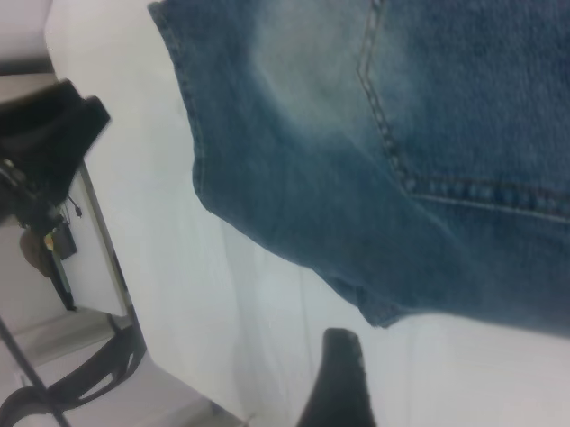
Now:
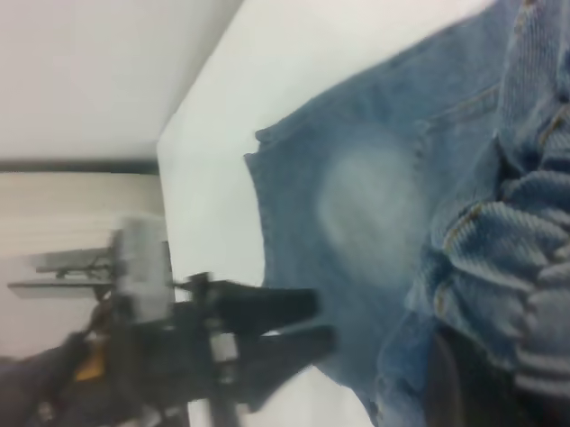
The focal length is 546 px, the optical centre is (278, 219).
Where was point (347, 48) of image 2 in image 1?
out of view
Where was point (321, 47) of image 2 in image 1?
out of view
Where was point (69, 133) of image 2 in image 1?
out of view
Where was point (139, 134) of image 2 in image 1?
[19, 25]
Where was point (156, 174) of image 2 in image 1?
[50, 71]
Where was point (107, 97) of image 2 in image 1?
out of view
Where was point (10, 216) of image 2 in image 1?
out of view
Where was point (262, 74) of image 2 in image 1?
out of view
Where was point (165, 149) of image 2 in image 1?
[55, 38]
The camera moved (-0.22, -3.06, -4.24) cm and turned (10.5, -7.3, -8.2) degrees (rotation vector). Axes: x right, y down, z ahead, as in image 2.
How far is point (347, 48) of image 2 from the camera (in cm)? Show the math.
Same point in image 1: out of view, so can't triangulate
Depth ≈ 40.3 cm
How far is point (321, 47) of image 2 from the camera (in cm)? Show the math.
Same point in image 1: out of view, so can't triangulate
Depth ≈ 43.8 cm
